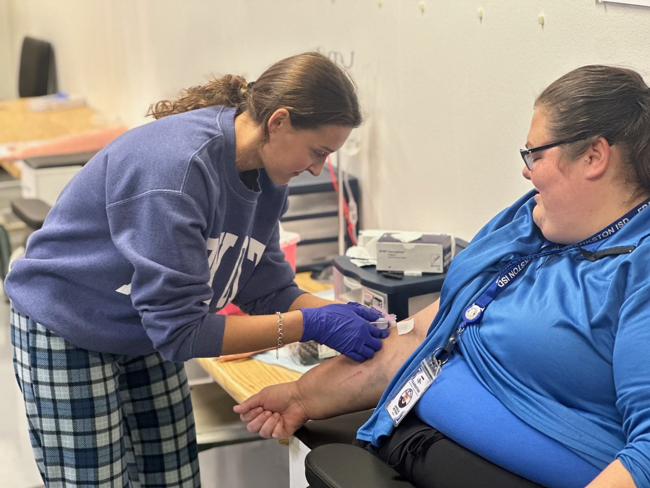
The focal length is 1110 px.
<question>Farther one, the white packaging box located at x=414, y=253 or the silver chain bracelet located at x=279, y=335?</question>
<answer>white packaging box</answer>
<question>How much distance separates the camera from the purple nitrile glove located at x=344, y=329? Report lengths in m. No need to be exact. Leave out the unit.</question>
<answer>1.64</answer>
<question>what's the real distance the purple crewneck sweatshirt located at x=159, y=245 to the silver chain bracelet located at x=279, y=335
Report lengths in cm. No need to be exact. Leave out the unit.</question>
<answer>24</answer>
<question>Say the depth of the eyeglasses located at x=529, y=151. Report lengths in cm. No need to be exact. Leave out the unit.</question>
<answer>146</answer>
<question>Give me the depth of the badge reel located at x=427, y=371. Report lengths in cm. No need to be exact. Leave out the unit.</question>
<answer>154</answer>
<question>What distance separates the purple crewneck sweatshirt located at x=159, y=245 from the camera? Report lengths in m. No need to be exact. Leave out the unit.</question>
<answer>1.47</answer>
